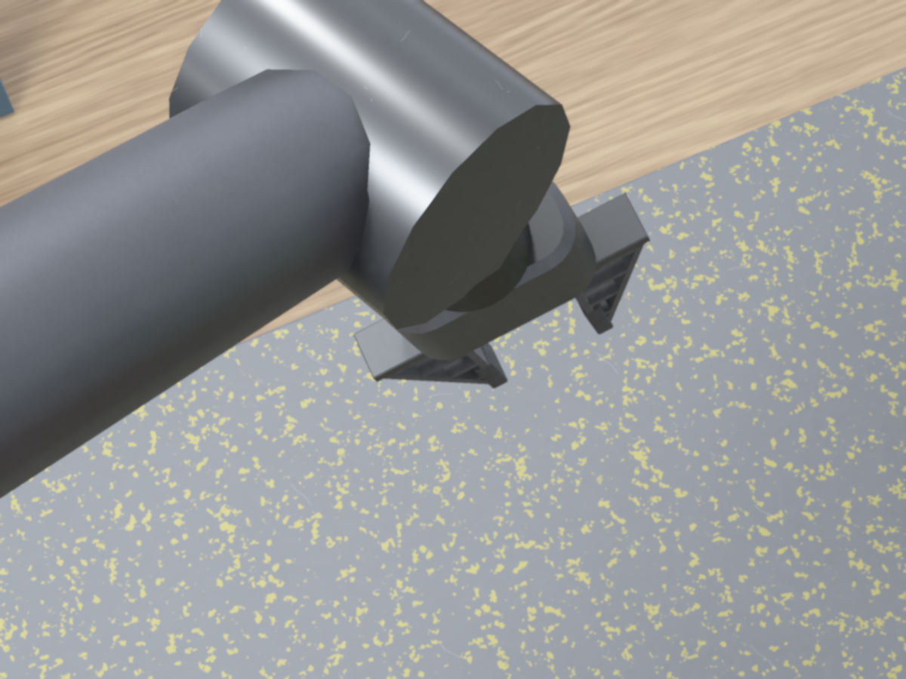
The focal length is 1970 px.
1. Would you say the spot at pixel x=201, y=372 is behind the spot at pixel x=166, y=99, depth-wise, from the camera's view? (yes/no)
No
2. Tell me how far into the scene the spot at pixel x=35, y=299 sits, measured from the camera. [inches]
16.7 in
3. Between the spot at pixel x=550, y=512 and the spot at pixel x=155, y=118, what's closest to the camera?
The spot at pixel x=550, y=512
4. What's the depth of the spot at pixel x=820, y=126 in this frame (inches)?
44.2 in
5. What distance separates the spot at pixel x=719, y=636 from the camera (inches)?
39.4 in
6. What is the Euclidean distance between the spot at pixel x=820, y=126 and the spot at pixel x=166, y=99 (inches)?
49.2 in
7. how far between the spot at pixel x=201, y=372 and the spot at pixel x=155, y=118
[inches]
47.5 in
